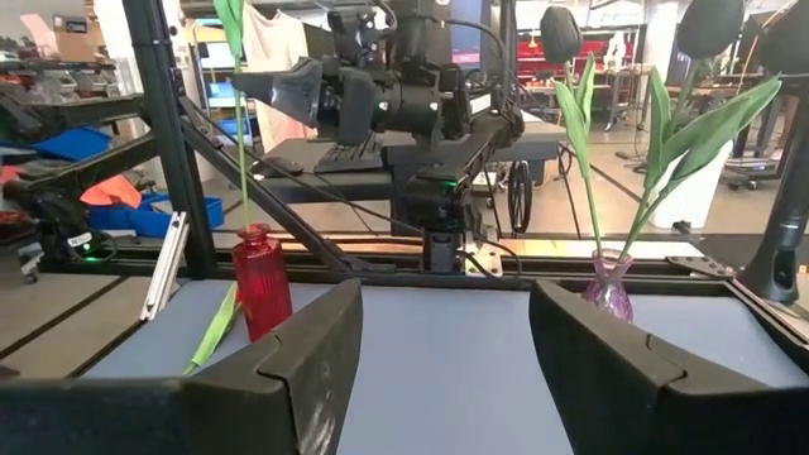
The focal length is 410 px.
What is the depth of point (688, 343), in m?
0.45
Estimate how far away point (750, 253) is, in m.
2.42
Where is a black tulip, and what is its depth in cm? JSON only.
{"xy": [709, 29], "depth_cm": 25.0}
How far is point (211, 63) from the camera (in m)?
4.64
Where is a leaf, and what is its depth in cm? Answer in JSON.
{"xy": [661, 101], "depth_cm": 30.7}
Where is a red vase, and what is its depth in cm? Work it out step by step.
Position in the image: (266, 297)
Edge pixels: (238, 285), (285, 276)
Size in the image = sqrt((285 - 238)**2 + (285 - 276)**2) = 48 px
True size ~ 4.9 cm
Depth = focal length * true size / size in the image = 410 * 4.9 / 48 = 41.9 cm
